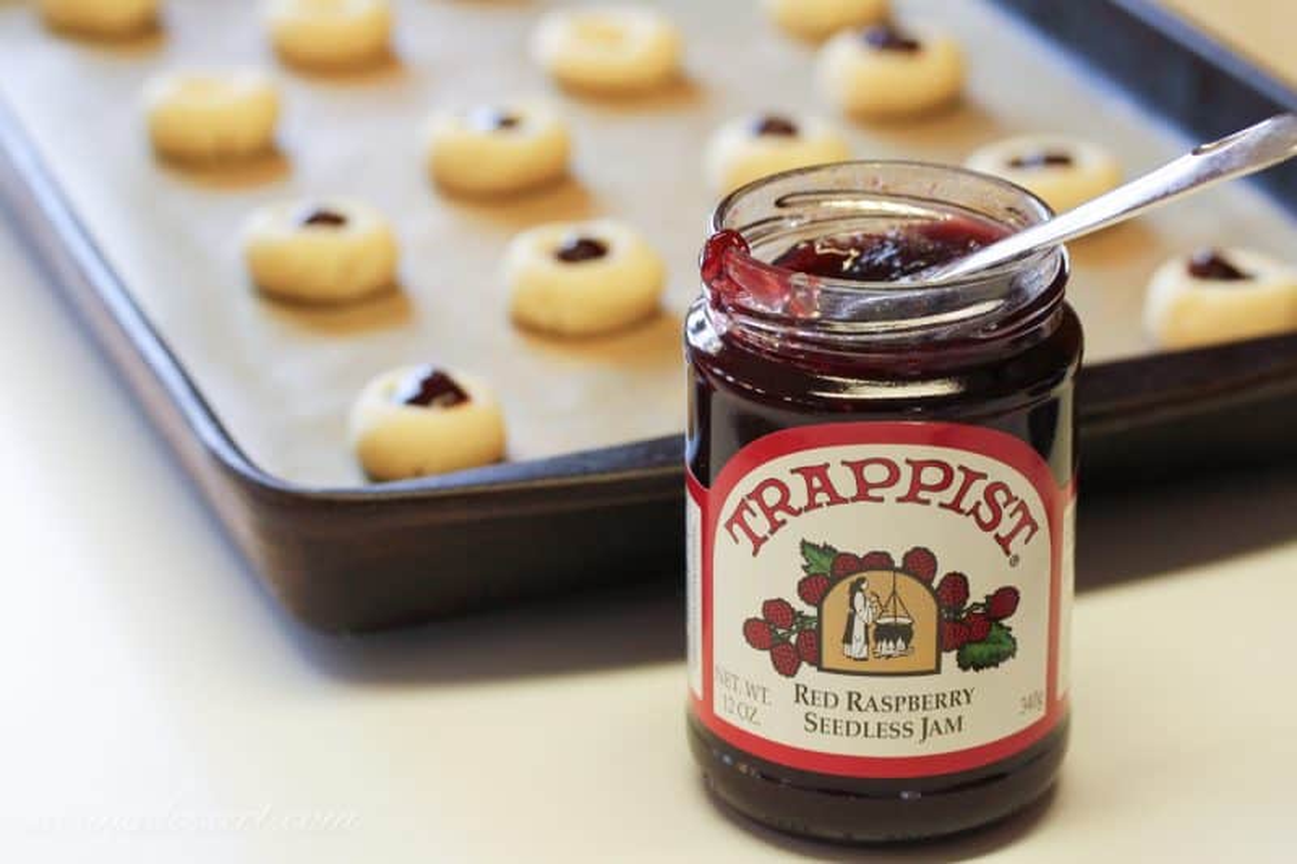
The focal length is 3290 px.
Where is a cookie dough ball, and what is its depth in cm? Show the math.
Location: (582, 278)
Edge pixels: (506, 279), (665, 276)
Apparent span = √((665 − 506)² + (279 − 276)²) = 159 px
Actual span ≈ 4.1 cm
Depth = focal length × actual span / apparent span = 3290 × 4.1 / 159 = 84.8 cm
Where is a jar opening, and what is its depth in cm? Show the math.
Location: (871, 214)
Edge pixels: (706, 256), (1065, 253)
Apparent span = √((1065 − 706)² + (256 − 253)²) = 359 px
Actual span ≈ 6.3 cm
Depth = focal length × actual span / apparent span = 3290 × 6.3 / 359 = 57.7 cm
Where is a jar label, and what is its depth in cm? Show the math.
Location: (879, 598)
Edge pixels: (691, 615), (1070, 582)
Apparent span = √((1070 − 691)² + (615 − 582)²) = 380 px
Actual span ≈ 6.7 cm
Depth = focal length × actual span / apparent span = 3290 × 6.7 / 380 = 58.0 cm
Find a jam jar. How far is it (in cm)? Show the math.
Location: (881, 503)
Edge pixels: (876, 162), (881, 838)
Apparent span = √((881 − 876)² + (838 − 162)²) = 676 px
Actual span ≈ 11.9 cm
Depth = focal length × actual span / apparent span = 3290 × 11.9 / 676 = 57.9 cm
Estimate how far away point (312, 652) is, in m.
0.698
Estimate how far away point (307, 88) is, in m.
1.014
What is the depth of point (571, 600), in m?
0.708
